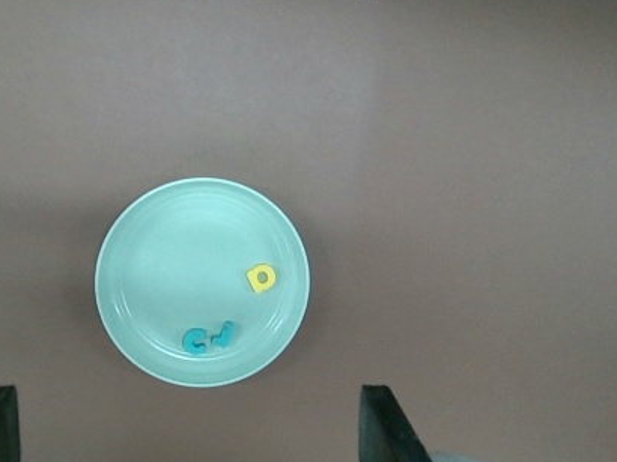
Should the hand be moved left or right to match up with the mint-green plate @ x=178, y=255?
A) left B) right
A
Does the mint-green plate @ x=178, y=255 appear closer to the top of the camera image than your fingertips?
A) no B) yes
B
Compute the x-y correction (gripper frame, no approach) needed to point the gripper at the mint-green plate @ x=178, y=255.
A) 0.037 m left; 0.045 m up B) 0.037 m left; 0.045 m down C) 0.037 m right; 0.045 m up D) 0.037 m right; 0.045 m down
B
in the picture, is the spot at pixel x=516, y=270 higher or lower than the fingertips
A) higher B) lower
A
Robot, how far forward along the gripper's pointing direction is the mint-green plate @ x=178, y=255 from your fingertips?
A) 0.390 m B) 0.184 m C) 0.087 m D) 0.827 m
A
